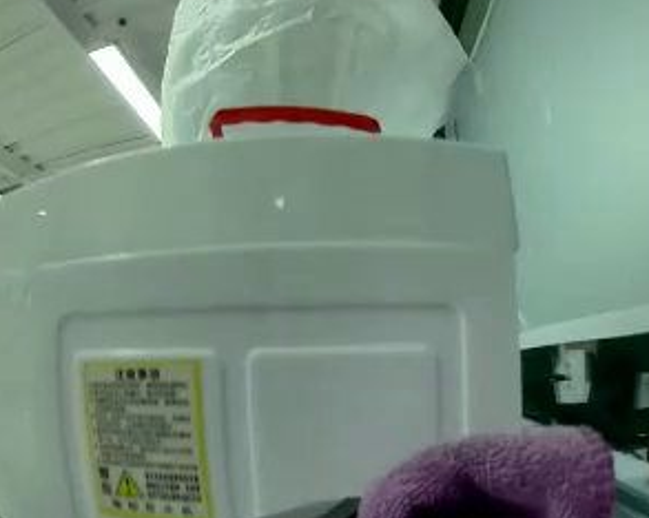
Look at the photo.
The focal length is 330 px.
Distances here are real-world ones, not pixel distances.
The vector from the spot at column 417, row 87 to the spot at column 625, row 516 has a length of 29.9 inches.
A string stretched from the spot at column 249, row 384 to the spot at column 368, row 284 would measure 2.3 inches.
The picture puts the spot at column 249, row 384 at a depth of 4.7 inches.
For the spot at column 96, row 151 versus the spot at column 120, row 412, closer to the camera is the spot at column 120, row 412.
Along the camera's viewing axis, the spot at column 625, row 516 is 13.4 inches out.
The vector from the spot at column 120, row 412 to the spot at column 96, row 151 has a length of 159.8 inches.
